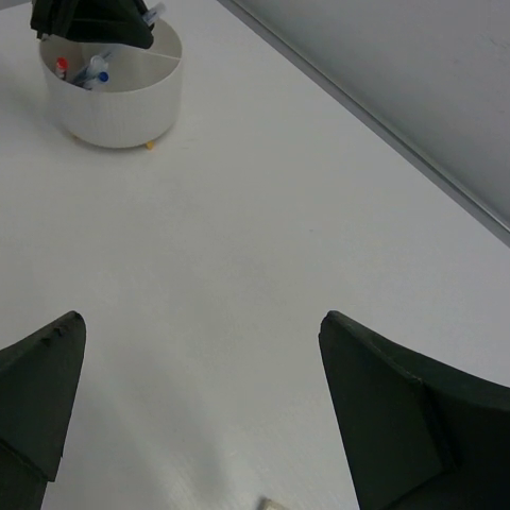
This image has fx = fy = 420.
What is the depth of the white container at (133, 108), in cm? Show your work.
Real size: about 13.6 cm
Opposite edges: (49, 98), (182, 78)
Apparent size = sqrt((182 - 49)^2 + (98 - 78)^2) = 134 px
Distance from the camera = focal length * real size / apparent size = 420 * 13.6 / 134 = 42.6 cm
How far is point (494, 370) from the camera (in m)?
0.400
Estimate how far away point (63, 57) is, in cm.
41.1
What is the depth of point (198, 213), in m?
0.452
